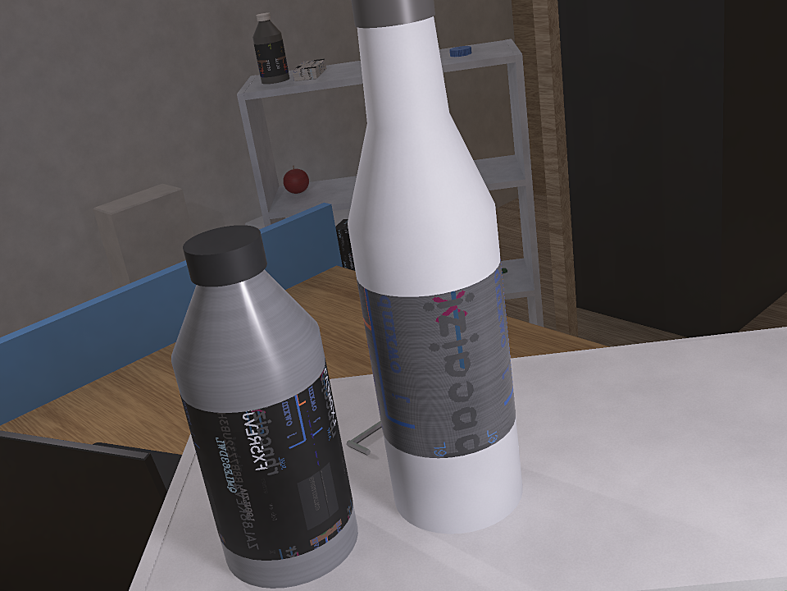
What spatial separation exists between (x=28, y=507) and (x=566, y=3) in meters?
2.50

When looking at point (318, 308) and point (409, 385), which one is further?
point (318, 308)

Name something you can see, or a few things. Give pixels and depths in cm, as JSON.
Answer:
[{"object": "hex key", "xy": [361, 437], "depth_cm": 47.1}]

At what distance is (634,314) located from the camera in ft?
10.26

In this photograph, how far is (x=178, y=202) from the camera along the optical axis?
8.348ft

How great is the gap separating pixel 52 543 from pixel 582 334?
8.252 feet

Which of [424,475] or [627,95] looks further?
[627,95]

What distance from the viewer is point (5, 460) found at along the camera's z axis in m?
0.75

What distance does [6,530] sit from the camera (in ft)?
2.69

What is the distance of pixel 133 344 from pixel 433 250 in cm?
106.8

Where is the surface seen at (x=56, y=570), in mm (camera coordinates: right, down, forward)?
(-309, 252, 828)

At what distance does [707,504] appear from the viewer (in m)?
0.39

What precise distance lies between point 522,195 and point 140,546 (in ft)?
5.17

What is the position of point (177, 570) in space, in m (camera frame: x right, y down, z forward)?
(-0.095, 0.121, 0.399)

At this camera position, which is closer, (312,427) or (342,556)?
(312,427)

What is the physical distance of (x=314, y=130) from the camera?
351.4 cm

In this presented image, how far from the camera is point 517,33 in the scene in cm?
420.5

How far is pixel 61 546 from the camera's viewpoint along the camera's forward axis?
0.80 m
